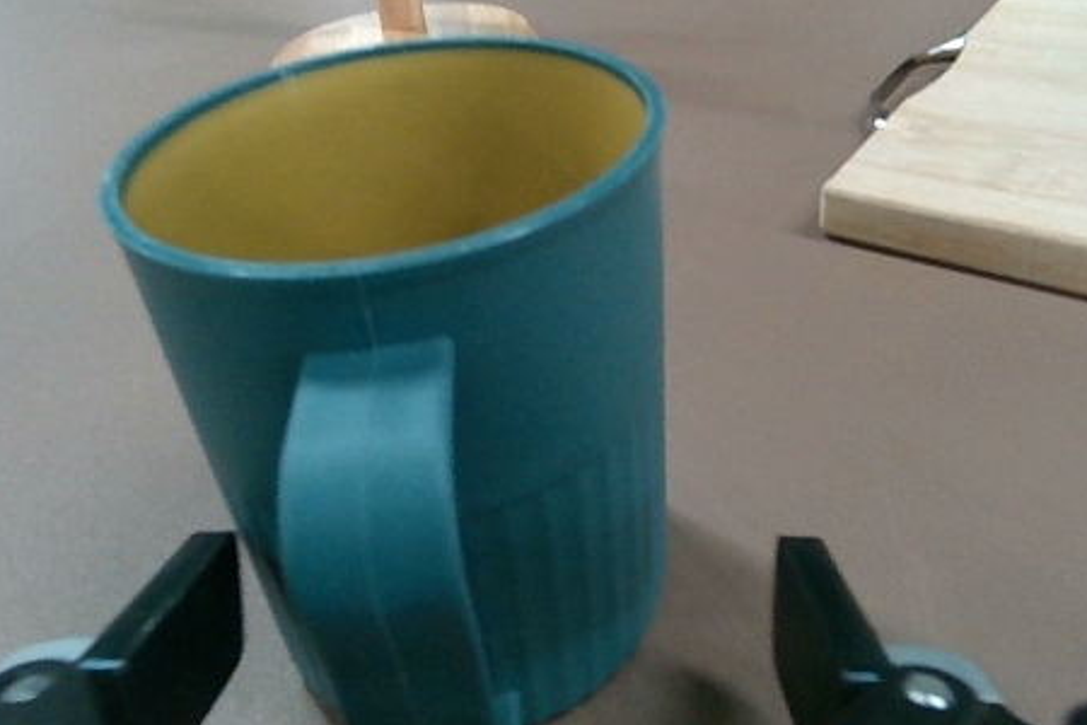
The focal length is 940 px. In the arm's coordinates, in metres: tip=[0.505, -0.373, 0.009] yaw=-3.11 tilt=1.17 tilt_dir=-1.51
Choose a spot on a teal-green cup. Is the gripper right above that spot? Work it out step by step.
Teal-green cup: pixel (416, 431)
Going straight down, the gripper lands at: (517, 650)
Offset right in the image: about 0.000 m
Offset up in the image: about -0.037 m, after correcting for the viewing angle (in raw pixels, the point is above the landing spot)
Image right, in the arm's axes = (cos(yaw), sin(yaw)) = (cos(-3.11), sin(-3.11)) = (-1.000, -0.032)
Image up, in the arm's axes = (-sin(yaw), cos(yaw)) = (0.032, -1.000)
Move = offset right * image right + offset up * image up = 0.000 * (-1.000, -0.032) + (-0.037) * (0.032, -1.000) = (-0.001, 0.037) m
New position = tip + move = (0.505, -0.373) + (-0.001, 0.037) = (0.504, -0.336) m
Length of the move = sqrt((-0.001)^2 + 0.037^2) = 0.037 m
Lined up (within 0.02 m)? 0.037 >= 0.02, so no
